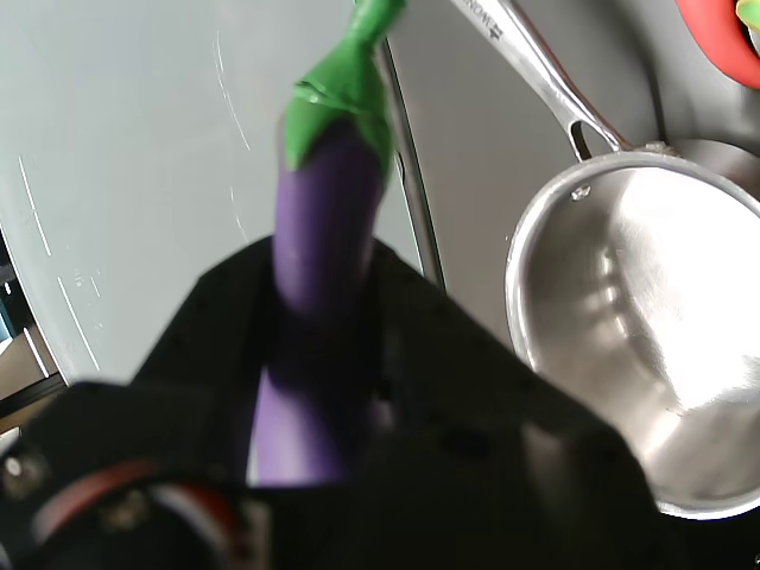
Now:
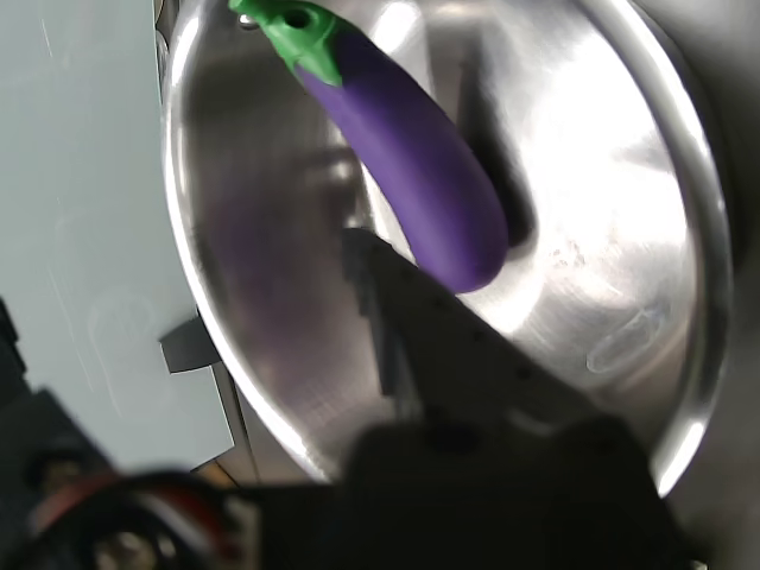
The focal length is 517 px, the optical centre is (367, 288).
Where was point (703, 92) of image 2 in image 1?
out of view
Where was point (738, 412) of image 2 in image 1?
out of view
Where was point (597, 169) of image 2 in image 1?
out of view
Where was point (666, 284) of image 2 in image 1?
out of view
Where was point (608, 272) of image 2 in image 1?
out of view
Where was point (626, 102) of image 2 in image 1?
out of view
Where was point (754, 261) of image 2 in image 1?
out of view
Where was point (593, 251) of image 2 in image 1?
out of view
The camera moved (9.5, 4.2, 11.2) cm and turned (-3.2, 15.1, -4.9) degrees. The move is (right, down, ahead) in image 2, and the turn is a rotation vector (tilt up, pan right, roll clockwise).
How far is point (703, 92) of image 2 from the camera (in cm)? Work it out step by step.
Same point in image 1: out of view, so can't triangulate
Estimated depth ~ 12.7 cm
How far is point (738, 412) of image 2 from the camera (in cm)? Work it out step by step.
Same point in image 1: out of view, so can't triangulate
Estimated depth ~ 15.5 cm
